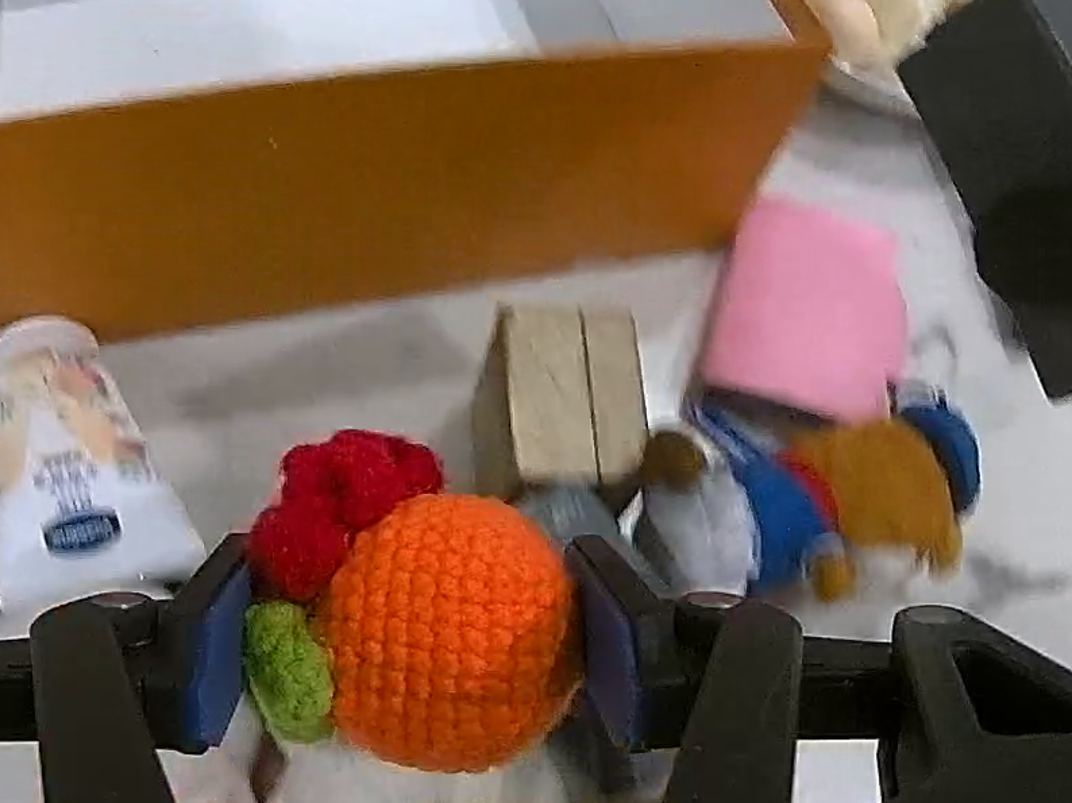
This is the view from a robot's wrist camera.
With the orange crocheted fruit located at (448, 605) as the goal, is the required motion of the large box located at (269, 33) to the left or to the right in the image?
Right

Picture-wise, does getting the orange crocheted fruit located at (448, 605) to the large box located at (269, 33) require moving it down or up?
Up

Destination is the large box located at (269, 33). Moving the orange crocheted fruit located at (448, 605) there: closer to the camera or farther from the camera?
Farther

Quick check: is the orange crocheted fruit located at (448, 605) narrow enough for fingers that open to 20 millimeters? (yes/no)
No

